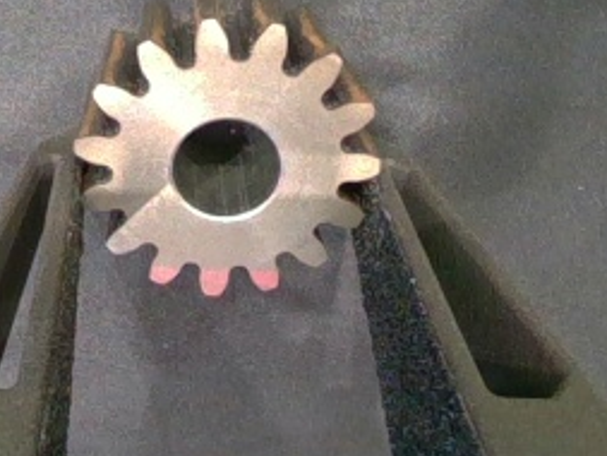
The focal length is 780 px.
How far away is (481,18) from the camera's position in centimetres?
12.6

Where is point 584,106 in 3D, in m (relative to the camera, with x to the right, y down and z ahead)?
(0.045, -0.020, 0.137)

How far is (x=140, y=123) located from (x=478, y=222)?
0.066m

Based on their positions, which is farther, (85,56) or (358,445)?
(358,445)

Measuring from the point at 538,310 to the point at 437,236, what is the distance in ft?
0.184

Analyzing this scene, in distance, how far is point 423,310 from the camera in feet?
0.303

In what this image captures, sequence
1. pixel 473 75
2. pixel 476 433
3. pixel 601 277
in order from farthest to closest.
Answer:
pixel 601 277, pixel 473 75, pixel 476 433

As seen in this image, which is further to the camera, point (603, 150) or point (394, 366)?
point (603, 150)

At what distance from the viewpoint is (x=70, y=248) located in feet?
0.323

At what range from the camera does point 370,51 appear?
0.410ft

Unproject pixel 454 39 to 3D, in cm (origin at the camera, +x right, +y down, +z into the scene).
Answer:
(2.3, -3.0, 12.7)

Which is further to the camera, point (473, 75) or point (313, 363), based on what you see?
point (313, 363)

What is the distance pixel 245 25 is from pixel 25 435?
0.235 ft

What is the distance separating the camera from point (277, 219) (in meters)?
0.117

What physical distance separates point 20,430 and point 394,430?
0.169ft

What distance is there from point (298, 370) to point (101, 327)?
0.039 metres

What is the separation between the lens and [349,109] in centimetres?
11.2

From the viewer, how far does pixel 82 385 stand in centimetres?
15.1

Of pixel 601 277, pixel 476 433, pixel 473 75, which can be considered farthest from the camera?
pixel 601 277

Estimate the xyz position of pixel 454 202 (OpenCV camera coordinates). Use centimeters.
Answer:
(2.5, -0.5, 14.2)

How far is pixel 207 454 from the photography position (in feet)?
0.539

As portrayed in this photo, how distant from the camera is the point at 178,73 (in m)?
0.104
